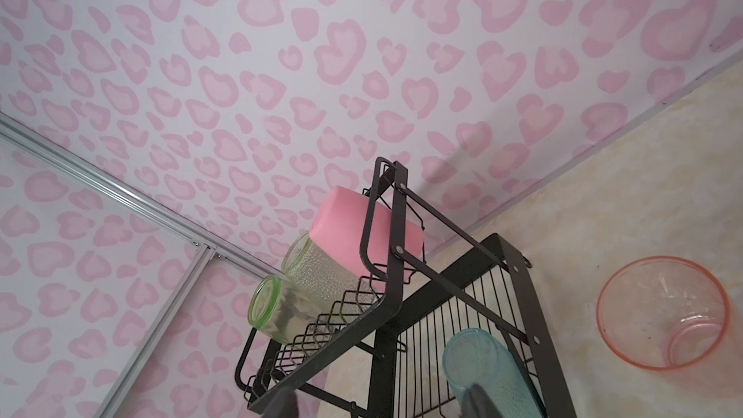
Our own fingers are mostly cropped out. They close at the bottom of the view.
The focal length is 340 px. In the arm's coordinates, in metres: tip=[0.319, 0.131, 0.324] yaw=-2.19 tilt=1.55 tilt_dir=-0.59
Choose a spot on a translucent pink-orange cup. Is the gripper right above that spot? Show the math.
Translucent pink-orange cup: at (670, 325)
Where the gripper would land: below the picture
Offset right in the picture ~ 0.045 m
Offset up in the picture ~ 0.162 m
Picture right, in the arm's axes = (cos(yaw), sin(yaw)) = (cos(-2.19), sin(-2.19)) = (-0.580, -0.814)
Picture up, in the arm's axes = (-sin(yaw), cos(yaw)) = (0.814, -0.580)
Move = offset right * picture right + offset up * picture up = 0.045 * (-0.580, -0.814) + 0.162 * (0.814, -0.580) = (0.106, -0.131) m
Target = tip + move = (0.319, 0.131) + (0.106, -0.131) = (0.425, 0.000) m
Distance to move = sqrt(0.106**2 + (-0.131)**2) = 0.169 m
Lined up (within 0.02 m)? 0.169 >= 0.02, so no
